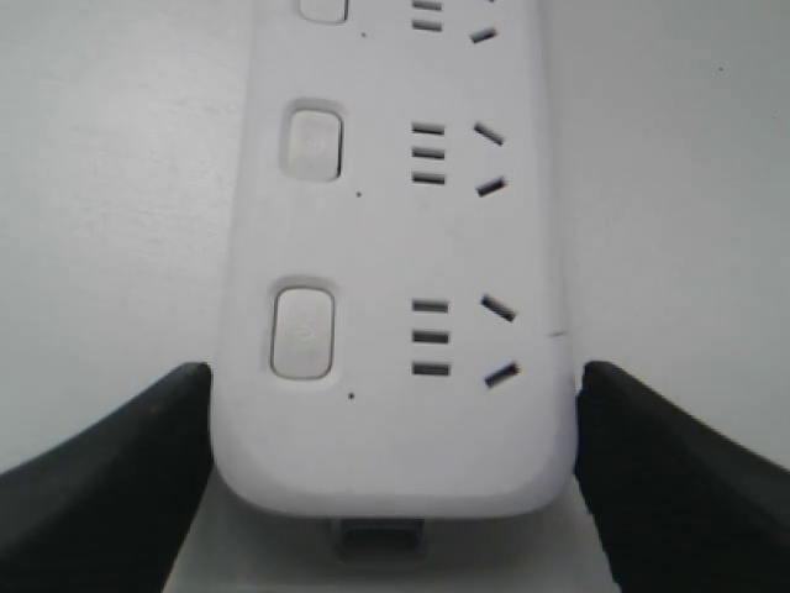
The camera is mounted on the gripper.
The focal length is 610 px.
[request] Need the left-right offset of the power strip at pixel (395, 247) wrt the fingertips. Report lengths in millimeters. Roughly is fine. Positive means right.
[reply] -1
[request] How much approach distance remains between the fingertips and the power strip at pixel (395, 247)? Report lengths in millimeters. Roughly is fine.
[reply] 18
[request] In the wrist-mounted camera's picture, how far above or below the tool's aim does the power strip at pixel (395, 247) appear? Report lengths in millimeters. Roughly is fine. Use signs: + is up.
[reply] +32
